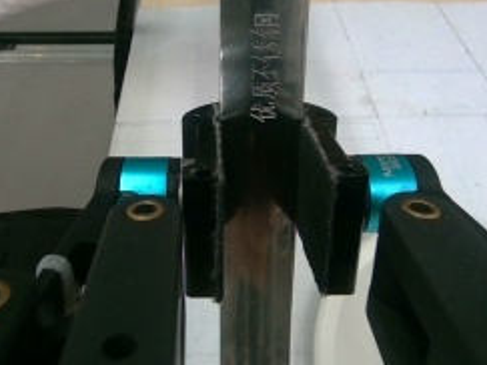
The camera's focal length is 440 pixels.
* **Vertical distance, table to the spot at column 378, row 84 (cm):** 0.0
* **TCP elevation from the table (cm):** 20.6
